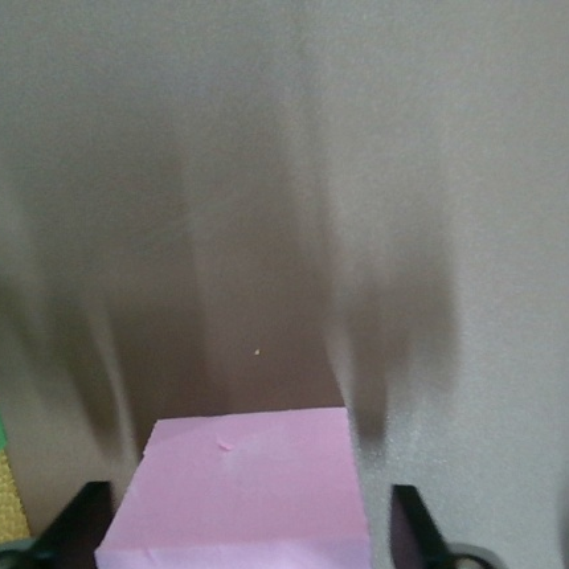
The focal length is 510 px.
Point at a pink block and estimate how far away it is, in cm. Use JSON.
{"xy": [236, 536], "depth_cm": 11.0}
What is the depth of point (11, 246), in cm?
15.1
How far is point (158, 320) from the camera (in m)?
0.16
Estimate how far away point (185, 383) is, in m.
0.16
